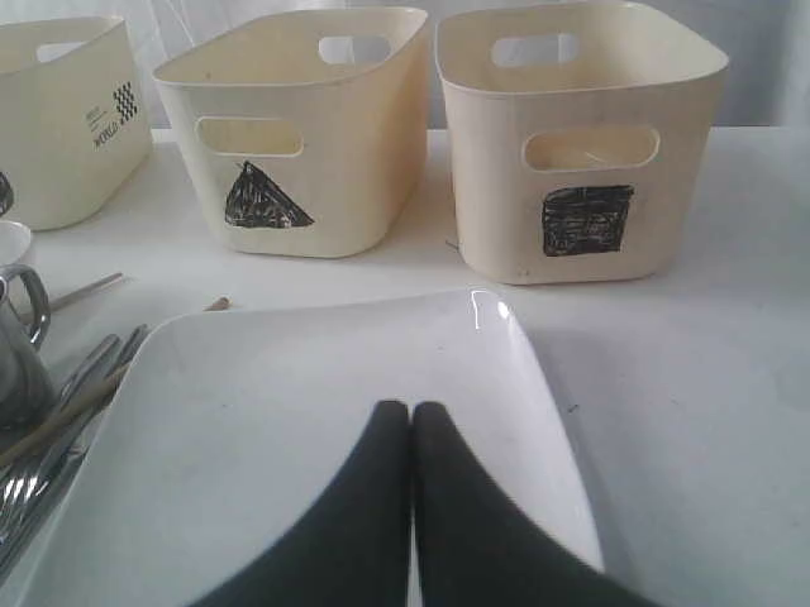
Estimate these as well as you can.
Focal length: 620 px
<question>How far should the end effector advance along its axis to be level with the large white square plate at pixel <318, 405>? Answer in inches. No need to be exact. Format: JSON</question>
<answer>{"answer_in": 7}</answer>
<question>Measure the sideways offset of the large white square plate at pixel <318, 405> from the jaws. Answer in inches. No need to be exact. Format: JSON Use signs: + is left.</question>
<answer>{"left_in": 2}</answer>
